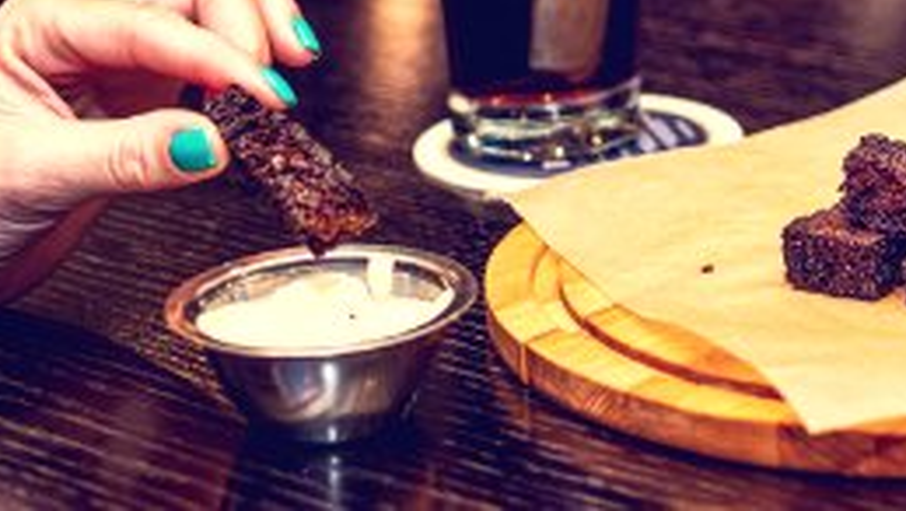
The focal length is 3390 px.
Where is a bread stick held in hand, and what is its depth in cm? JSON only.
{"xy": [292, 169], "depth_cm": 80.8}
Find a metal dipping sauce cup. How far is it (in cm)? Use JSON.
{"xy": [323, 369], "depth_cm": 77.8}
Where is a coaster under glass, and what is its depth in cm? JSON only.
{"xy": [515, 176], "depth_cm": 98.2}
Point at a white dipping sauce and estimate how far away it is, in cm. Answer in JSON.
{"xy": [323, 313], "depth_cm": 81.1}
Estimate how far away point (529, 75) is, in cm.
101.2
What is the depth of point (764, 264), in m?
0.850
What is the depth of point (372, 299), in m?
0.821
